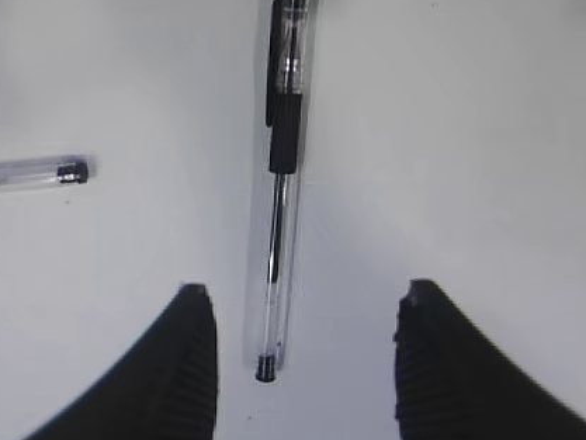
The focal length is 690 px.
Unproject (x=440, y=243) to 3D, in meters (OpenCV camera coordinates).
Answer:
(0.055, 0.009, 0.260)

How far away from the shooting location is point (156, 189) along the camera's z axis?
263mm

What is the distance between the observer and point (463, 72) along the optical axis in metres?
0.242

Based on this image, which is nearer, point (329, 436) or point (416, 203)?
point (416, 203)

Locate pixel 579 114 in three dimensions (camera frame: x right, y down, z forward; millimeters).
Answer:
(102, -38, 243)

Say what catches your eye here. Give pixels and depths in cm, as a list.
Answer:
- table [530,200]: 25.2 cm

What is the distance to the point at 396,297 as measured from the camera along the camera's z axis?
267mm

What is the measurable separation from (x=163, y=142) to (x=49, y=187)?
48mm

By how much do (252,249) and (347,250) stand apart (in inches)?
1.44

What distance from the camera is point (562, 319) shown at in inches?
10.38

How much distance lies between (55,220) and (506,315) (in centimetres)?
17.6

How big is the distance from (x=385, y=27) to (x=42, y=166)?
0.138 m

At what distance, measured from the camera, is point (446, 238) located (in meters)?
0.259

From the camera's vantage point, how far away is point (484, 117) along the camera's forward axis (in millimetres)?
246

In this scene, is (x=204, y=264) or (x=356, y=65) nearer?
(x=356, y=65)

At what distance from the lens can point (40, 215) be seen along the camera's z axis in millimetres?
270

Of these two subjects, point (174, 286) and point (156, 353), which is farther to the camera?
point (174, 286)

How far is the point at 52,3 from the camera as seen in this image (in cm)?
24.8
